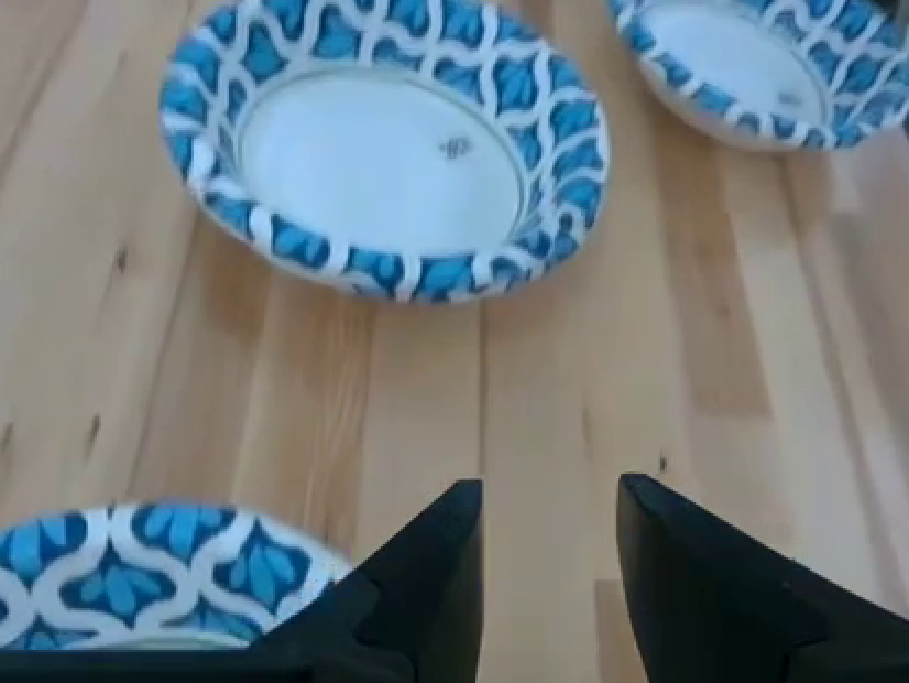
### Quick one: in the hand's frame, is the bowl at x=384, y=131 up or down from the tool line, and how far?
2.1 inches up.

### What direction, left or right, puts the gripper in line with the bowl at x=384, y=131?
left

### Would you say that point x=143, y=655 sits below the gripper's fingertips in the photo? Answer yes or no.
Yes.

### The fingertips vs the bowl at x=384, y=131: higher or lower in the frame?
Lower.

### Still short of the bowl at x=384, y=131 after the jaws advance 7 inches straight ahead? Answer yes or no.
Yes.

